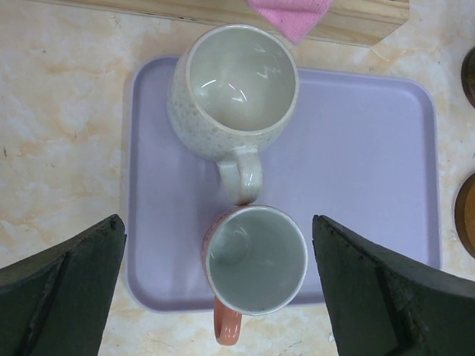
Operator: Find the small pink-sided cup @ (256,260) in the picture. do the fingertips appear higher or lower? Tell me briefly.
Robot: The fingertips are higher in the picture.
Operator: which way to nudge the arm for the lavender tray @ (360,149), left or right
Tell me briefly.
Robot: It's right for the lavender tray @ (360,149).
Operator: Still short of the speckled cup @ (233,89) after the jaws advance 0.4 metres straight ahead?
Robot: nope
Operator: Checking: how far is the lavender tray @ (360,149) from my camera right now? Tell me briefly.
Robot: About 0.323 metres from the camera.
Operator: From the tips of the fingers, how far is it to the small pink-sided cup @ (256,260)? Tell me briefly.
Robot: 0.129 metres, roughly.
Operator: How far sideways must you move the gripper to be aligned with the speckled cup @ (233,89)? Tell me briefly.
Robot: 0.012 metres to the right.
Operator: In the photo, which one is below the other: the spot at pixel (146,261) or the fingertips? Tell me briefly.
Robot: The spot at pixel (146,261) appears below the fingertips in the photo.
